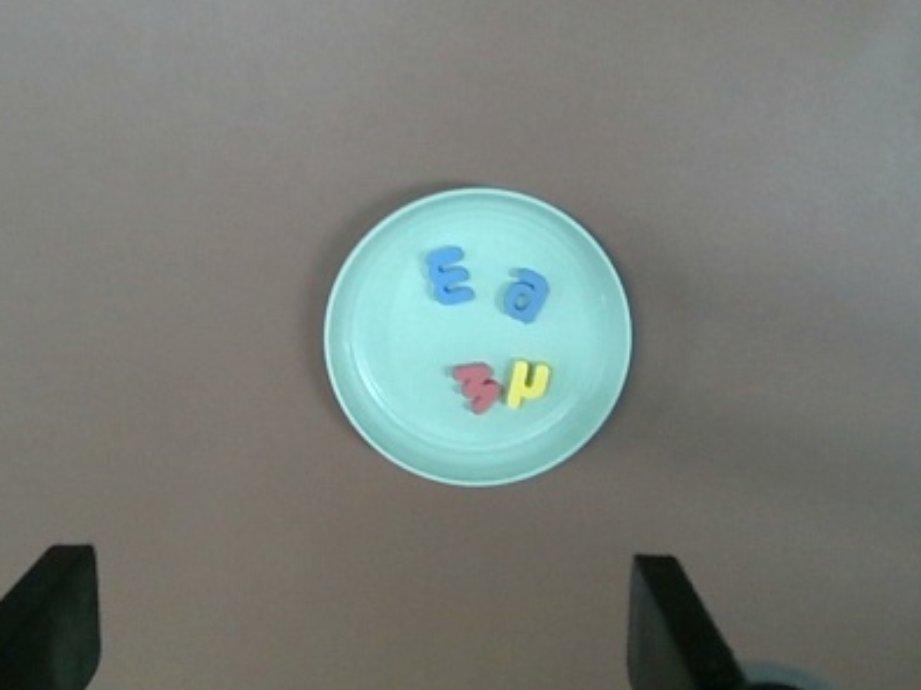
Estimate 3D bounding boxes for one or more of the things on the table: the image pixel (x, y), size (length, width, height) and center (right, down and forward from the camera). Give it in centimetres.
turquoise plate: [474, 336], [19.6, 19.5, 2.1], [1.1, -0.5, 60.9] cm

